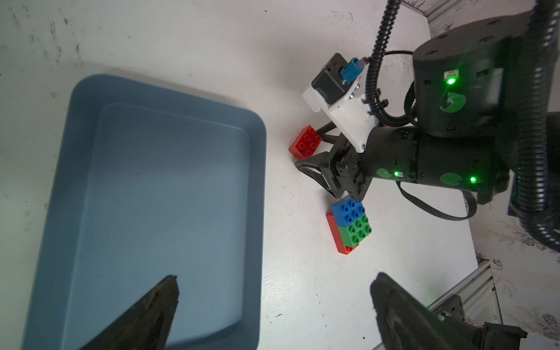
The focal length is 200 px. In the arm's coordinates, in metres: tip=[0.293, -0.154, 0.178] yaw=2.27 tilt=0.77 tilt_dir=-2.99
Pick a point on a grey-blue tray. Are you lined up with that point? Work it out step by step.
Grey-blue tray: at (151, 197)
Going straight down, the gripper lands at: (215, 237)
Offset right in the image ~ -0.071 m
Offset up in the image ~ 0.046 m
Image right, in the arm's axes = (cos(yaw), sin(yaw)) = (cos(2.27), sin(2.27)) = (-0.644, 0.765)
Image up, in the arm's axes = (-sin(yaw), cos(yaw)) = (-0.765, -0.644)
Move = offset right * image right + offset up * image up = -0.071 * (-0.644, 0.765) + 0.046 * (-0.765, -0.644) = (0.011, -0.084) m
Goal = tip + move = (0.293, -0.154) + (0.011, -0.084) = (0.304, -0.238) m
Length of the move = sqrt(0.011**2 + (-0.084)**2) = 0.085 m
Lined up (within 0.02 m)? 0.085 >= 0.02, so no
